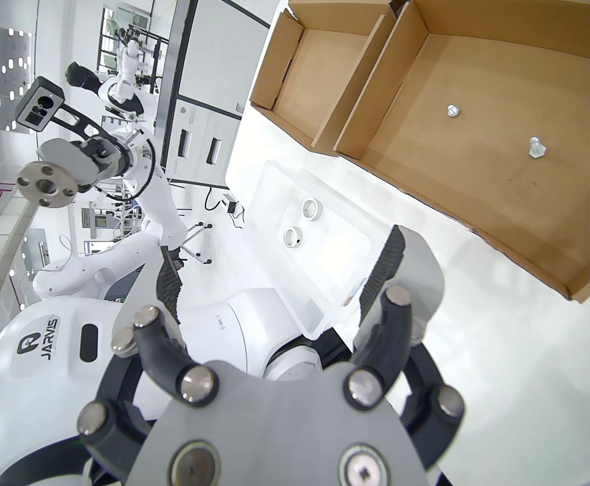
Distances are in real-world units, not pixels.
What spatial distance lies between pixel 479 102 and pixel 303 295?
16.00 inches

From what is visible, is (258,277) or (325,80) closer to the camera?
(325,80)

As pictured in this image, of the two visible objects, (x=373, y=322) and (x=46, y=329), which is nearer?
(x=373, y=322)

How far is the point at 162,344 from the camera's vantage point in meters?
0.07

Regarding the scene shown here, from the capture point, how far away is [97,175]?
292 millimetres

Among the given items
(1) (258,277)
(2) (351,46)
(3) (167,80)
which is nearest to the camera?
(2) (351,46)

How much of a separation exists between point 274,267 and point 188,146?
2.447ft

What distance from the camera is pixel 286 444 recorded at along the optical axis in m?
0.05

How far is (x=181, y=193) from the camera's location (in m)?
3.82

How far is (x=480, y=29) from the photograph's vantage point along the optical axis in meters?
0.23

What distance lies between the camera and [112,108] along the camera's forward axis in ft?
5.80

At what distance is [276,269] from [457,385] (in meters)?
0.33

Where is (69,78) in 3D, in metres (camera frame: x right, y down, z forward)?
(-1.669, -1.255, 1.614)

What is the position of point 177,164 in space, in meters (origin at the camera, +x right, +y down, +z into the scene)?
(-0.451, -0.308, 0.946)

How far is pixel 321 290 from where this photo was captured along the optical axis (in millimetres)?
455

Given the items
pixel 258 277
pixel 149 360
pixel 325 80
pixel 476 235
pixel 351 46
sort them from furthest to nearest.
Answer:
pixel 258 277 → pixel 325 80 → pixel 351 46 → pixel 476 235 → pixel 149 360

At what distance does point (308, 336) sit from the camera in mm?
340

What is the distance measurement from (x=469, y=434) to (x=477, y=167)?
335mm

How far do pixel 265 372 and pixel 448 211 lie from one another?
44.9 centimetres

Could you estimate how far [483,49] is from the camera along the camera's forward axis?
23.8 cm

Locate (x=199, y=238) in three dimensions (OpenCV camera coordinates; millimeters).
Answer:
(-1352, 35, 3602)

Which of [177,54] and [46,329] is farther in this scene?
[177,54]

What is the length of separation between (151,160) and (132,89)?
1.72m
